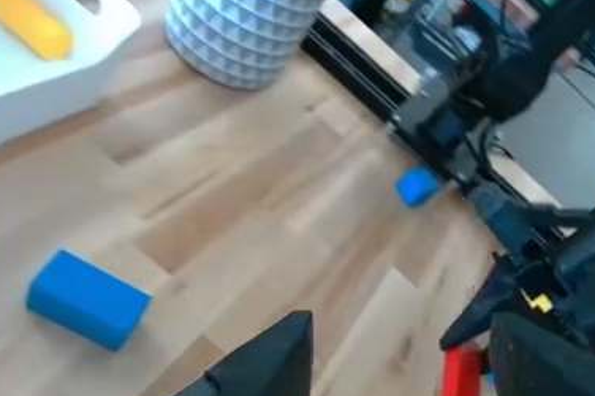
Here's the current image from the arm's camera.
[request] Vertically, in the gripper's view, how far is the white plastic bin at (15, 92) from the jaws' center line? A rough figure will do.
[reply] 38mm up
[request] I need to center on the small blue block at (78, 297). Shift left or right?
[reply] left
[request] Relative to my fingertips, how far to the side is the white plastic bin at (15, 92)? A rough figure will do.
[reply] 235mm left
[request] How much farther forward along the approach axis is the small blue block at (78, 297) than the fingertips? A rough figure will do.
[reply] about 175mm
[request] Would the hand remain short of the white plastic bin at (15, 92) following a 500mm forward move along its axis?
[reply] no
